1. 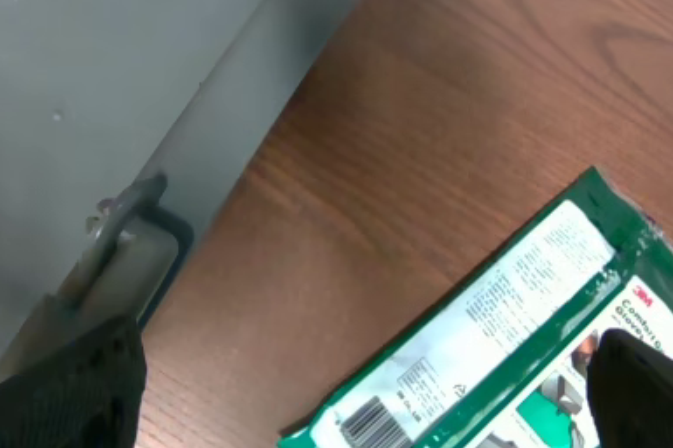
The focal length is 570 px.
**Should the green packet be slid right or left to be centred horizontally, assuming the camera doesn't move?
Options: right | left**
left

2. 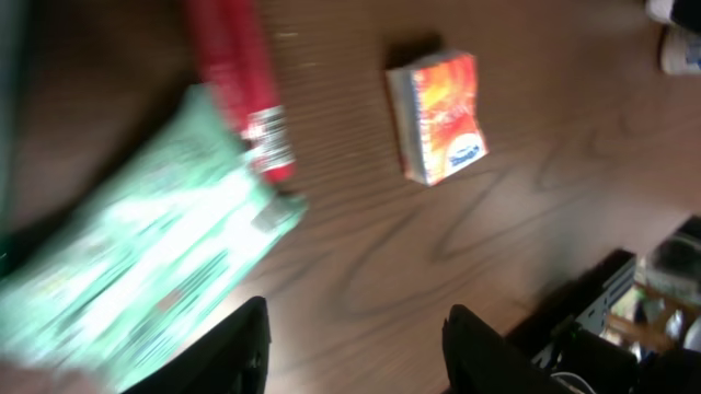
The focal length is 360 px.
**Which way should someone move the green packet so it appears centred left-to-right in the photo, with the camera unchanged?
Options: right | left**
right

